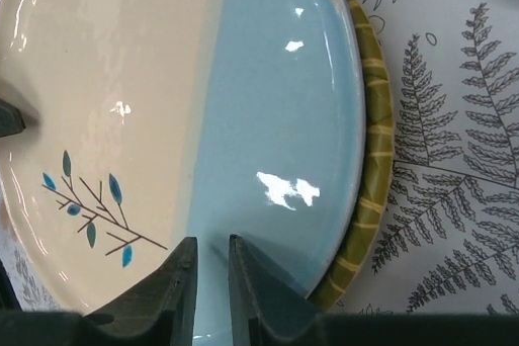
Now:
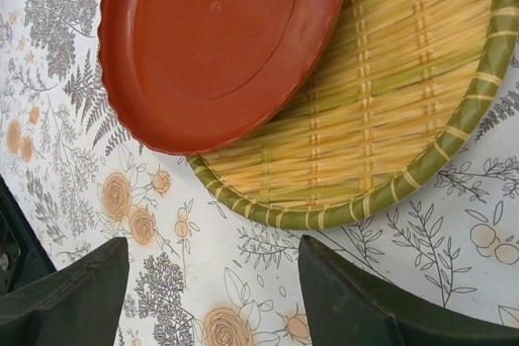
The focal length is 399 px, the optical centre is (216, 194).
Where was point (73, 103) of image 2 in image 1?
hidden
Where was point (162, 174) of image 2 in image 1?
hidden
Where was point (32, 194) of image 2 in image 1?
[20, 275]
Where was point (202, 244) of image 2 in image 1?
out of view
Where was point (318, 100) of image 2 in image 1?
hidden
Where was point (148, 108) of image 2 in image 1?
hidden
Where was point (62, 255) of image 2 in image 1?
hidden
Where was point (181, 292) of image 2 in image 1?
out of view
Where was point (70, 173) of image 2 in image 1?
hidden
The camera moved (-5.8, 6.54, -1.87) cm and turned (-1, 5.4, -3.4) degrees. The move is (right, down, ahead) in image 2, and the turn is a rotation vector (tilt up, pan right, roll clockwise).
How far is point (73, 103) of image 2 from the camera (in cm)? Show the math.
Same point in image 1: hidden, so can't triangulate
Depth by eye ≈ 37.3 cm
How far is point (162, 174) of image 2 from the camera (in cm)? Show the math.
Same point in image 1: hidden, so can't triangulate
Depth by eye ≈ 28.8 cm
